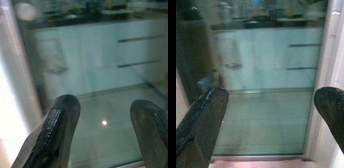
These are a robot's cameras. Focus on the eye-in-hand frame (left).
(1) Let me know the depth of the round knob near [25, 11]. Use centimeters. Number only.
Solution: 45
(2) need width of the round knob near [25, 11]
Use centimeters. Number only.
Solution: 5
